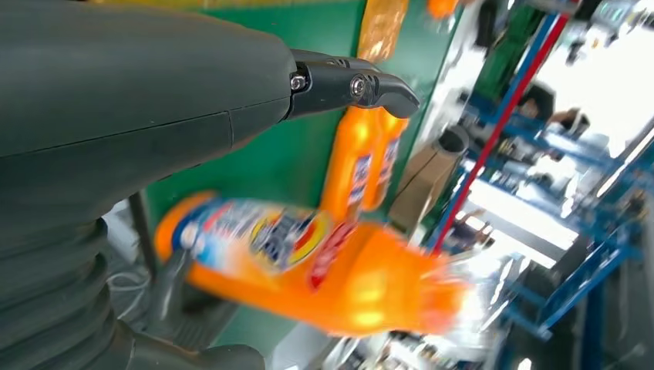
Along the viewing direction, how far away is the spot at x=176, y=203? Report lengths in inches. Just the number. 14.1
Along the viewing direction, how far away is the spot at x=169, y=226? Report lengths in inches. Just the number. 13.7
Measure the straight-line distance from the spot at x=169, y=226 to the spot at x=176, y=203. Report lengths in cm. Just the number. 2.5
